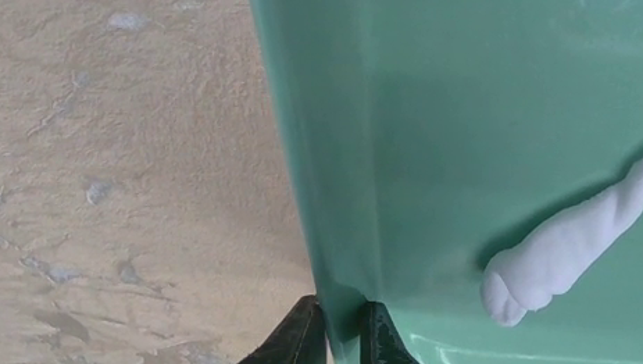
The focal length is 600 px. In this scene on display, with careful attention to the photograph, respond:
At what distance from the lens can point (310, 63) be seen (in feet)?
0.367

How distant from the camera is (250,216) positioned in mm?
145

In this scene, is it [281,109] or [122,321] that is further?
[122,321]

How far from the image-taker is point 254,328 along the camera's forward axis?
0.612ft

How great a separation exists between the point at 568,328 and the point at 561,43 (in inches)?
3.34

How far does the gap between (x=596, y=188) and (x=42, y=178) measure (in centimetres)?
12.6

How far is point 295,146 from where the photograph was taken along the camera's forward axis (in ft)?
0.412

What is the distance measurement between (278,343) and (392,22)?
0.060m

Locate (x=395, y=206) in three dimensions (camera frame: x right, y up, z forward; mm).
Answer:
(17, -6, 132)

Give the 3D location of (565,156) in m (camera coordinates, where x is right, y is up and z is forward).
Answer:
(0.048, 0.005, 0.114)

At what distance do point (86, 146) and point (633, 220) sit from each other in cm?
12.0

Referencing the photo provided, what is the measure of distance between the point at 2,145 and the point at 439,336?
11.9cm

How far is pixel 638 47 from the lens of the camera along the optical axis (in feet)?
0.314

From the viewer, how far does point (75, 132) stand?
0.439 ft

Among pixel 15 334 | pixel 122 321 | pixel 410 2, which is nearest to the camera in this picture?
pixel 410 2

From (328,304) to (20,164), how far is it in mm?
79

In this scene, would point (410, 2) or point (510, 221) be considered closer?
point (410, 2)

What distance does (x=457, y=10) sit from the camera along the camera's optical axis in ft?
0.325

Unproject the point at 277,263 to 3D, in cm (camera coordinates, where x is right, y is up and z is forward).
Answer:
(-1.1, -2.1, 15.7)

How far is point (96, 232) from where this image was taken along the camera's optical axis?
0.161 m

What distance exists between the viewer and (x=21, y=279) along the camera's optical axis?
186 mm

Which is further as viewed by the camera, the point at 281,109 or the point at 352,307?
the point at 352,307

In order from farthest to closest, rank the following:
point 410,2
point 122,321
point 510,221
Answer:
point 122,321 → point 510,221 → point 410,2
